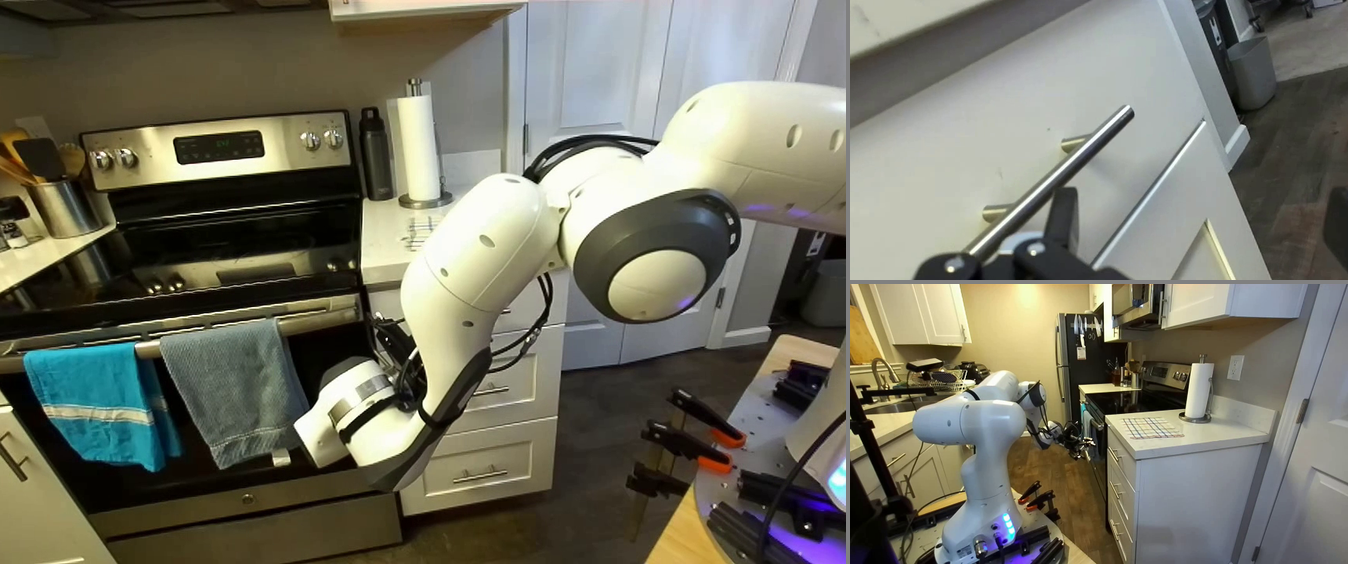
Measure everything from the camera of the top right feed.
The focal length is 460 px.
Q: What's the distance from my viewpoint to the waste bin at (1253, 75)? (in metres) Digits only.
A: 2.086
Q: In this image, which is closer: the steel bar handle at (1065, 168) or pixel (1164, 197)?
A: steel bar handle at (1065, 168)
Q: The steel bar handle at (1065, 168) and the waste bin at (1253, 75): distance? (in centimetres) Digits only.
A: 198.2
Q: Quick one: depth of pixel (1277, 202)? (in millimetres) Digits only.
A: 1472
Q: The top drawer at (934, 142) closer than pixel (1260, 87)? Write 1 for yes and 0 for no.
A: 1
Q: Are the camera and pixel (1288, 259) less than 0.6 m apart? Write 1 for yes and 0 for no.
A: 0
